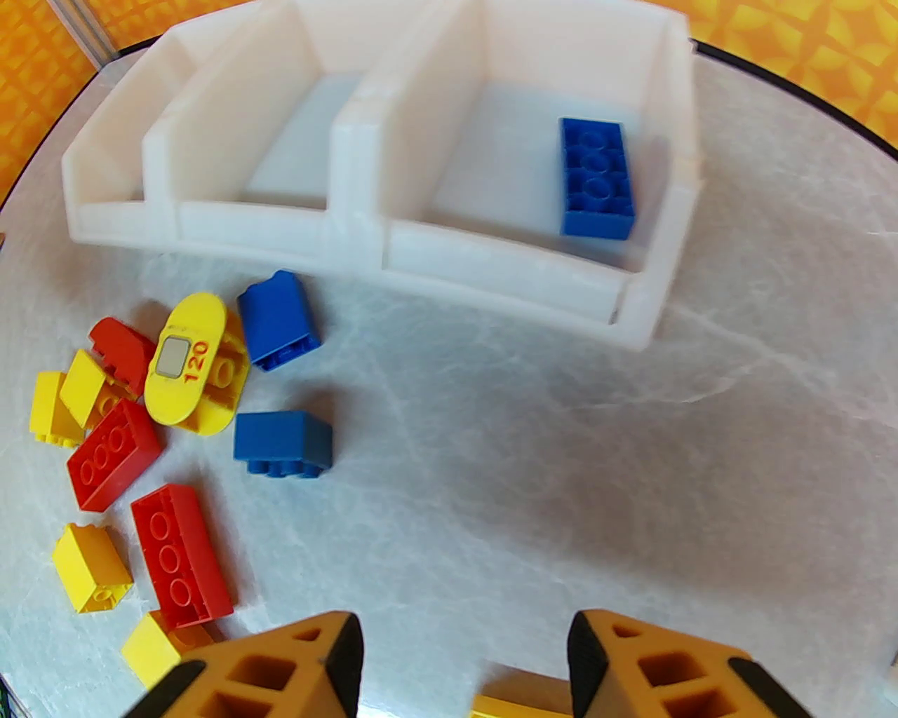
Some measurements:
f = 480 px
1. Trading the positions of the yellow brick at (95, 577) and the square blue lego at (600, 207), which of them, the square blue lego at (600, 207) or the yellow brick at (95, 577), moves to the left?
The square blue lego
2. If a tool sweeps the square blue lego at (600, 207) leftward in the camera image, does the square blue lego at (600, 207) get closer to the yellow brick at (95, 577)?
Yes
